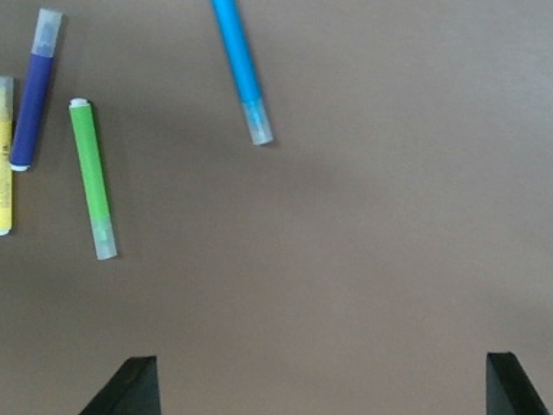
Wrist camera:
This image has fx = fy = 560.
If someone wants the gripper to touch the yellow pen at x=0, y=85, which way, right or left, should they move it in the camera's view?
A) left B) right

A

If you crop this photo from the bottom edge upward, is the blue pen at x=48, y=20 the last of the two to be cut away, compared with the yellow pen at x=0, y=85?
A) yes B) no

A

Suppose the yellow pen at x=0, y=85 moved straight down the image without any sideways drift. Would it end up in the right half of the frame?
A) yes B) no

B

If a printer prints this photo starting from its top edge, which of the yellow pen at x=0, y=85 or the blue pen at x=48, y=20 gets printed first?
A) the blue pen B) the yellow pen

A

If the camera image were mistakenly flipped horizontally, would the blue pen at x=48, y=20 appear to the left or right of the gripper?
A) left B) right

B

